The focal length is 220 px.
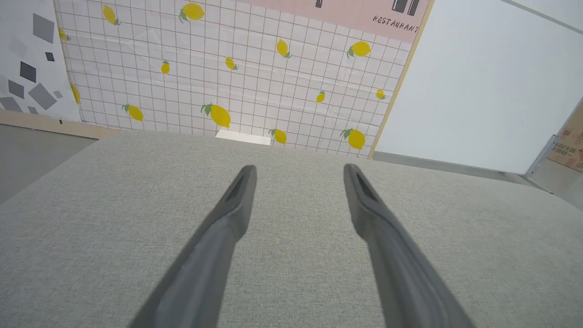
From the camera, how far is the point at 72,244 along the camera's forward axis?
0.690 feet

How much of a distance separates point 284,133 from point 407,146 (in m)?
0.711

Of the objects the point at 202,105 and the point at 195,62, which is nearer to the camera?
the point at 195,62

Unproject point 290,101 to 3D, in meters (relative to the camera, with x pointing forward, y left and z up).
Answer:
(0.913, -0.007, 0.220)

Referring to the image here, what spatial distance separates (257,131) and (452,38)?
37.17 inches

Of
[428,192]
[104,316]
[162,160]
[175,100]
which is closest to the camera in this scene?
[104,316]

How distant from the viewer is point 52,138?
3.102 ft

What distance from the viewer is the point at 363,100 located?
0.913 metres

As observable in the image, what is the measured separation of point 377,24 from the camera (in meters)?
0.784

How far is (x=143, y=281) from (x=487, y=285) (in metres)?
0.362

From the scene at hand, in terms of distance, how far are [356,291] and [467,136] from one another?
1357mm

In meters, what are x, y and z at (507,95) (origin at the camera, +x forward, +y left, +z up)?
(1.082, -1.106, 0.301)

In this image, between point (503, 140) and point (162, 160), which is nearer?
point (162, 160)

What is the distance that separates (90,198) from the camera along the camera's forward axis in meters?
0.265

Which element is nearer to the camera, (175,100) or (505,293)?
(505,293)

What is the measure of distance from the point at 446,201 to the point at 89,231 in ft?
1.664

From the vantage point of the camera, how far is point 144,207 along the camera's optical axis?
0.263 m

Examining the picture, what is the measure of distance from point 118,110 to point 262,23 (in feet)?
2.246

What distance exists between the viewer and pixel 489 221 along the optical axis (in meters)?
0.353

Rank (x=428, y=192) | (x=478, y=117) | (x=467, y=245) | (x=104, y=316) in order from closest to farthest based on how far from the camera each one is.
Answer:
(x=104, y=316) → (x=467, y=245) → (x=428, y=192) → (x=478, y=117)

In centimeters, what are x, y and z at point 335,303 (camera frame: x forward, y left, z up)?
(20.3, -4.3, -13.6)

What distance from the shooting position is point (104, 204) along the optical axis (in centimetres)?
26.0

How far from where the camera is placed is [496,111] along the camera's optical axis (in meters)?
1.124
